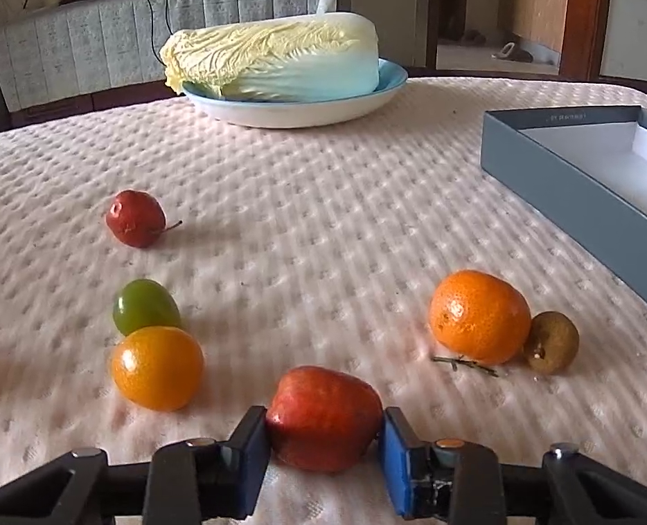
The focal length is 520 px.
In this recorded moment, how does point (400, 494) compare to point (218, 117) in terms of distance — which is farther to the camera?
point (218, 117)

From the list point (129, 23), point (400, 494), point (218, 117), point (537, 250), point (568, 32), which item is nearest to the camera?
point (400, 494)

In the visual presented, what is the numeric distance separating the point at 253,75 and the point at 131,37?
1.381 m

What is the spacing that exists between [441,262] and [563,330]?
0.275 feet

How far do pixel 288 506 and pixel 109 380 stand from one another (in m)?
0.092

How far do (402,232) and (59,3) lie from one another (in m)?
2.081

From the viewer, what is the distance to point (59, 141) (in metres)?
0.427

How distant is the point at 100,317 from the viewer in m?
0.225

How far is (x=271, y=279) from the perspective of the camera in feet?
0.813

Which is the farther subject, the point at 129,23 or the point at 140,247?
the point at 129,23

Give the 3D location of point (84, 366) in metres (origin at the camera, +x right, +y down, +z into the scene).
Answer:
(-0.100, 0.042, 0.198)

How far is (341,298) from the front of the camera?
0.234 meters

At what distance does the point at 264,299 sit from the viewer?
9.21 inches

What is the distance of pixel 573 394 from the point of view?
0.181 m

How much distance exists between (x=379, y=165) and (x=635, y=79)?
2.889m

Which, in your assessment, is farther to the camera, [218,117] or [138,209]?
[218,117]

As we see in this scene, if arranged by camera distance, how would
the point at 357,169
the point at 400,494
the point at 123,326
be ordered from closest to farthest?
the point at 400,494, the point at 123,326, the point at 357,169

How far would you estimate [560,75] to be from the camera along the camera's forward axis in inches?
101.65

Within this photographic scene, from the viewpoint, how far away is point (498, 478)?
0.283 feet

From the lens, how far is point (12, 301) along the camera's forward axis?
0.769 feet

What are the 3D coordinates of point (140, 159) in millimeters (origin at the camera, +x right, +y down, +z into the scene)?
(-140, -80, 375)

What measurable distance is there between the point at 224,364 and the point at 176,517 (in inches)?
5.13

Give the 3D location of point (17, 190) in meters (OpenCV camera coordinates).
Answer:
(-0.234, -0.059, 0.346)
